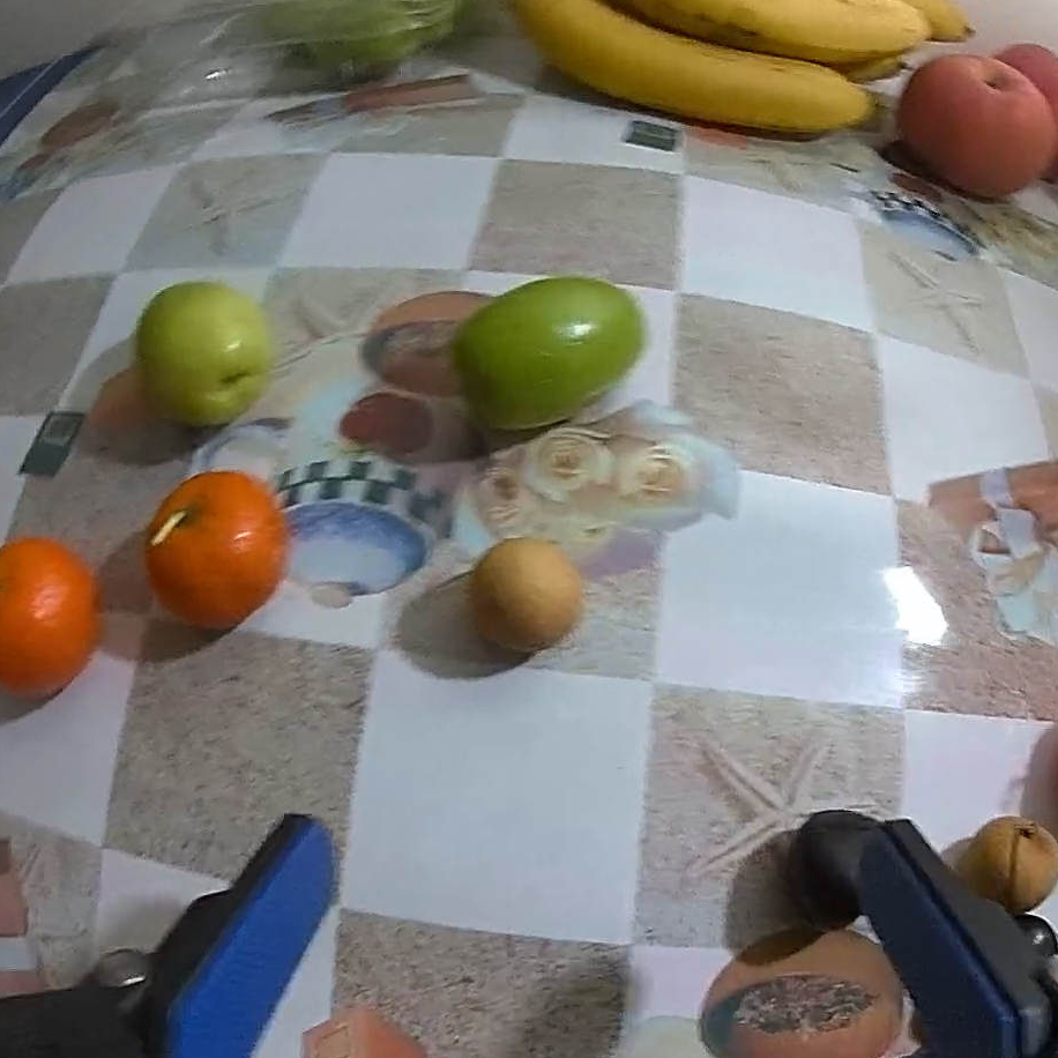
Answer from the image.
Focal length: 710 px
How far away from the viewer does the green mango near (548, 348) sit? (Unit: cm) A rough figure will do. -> 16
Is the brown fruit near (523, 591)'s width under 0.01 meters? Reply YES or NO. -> NO.
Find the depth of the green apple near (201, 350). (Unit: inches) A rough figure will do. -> 6
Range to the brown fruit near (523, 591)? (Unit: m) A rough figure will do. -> 0.15
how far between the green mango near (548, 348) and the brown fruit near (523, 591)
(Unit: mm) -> 59
